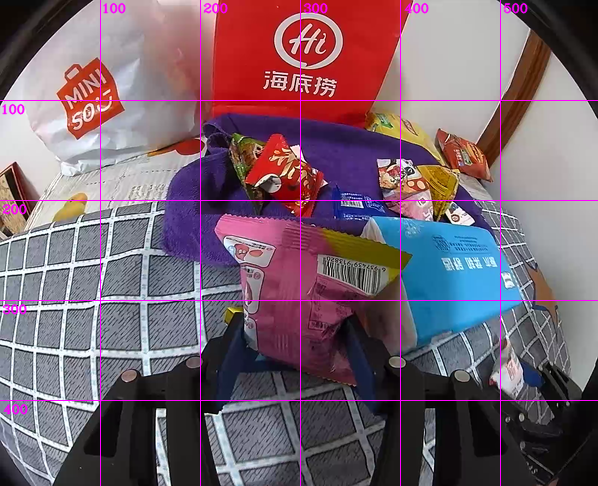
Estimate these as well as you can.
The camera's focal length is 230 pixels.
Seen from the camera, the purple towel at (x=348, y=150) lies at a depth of 11.7 inches.
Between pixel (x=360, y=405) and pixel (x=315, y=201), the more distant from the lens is pixel (x=315, y=201).
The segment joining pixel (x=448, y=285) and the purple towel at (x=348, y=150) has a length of 9.9 inches.
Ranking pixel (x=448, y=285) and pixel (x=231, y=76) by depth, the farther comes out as pixel (x=231, y=76).
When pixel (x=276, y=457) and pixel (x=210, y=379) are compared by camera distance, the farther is pixel (x=276, y=457).
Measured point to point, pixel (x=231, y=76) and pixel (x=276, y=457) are 14.4 inches apart.
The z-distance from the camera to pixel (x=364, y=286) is 3.7 inches.
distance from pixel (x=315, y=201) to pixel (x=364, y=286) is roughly 5.1 inches
